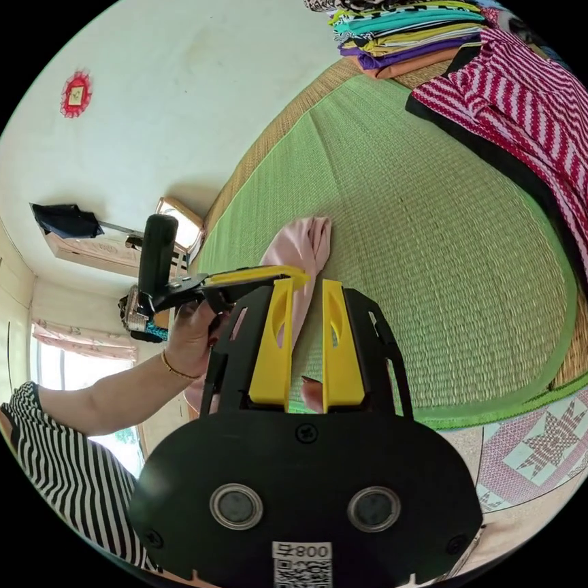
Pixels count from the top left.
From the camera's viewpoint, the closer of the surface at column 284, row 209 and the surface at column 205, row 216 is the surface at column 284, row 209.
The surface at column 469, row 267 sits 11.4 centimeters from the camera.
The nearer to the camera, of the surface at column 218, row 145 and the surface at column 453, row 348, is the surface at column 453, row 348.
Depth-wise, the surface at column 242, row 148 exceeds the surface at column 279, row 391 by 61.9 centimeters.
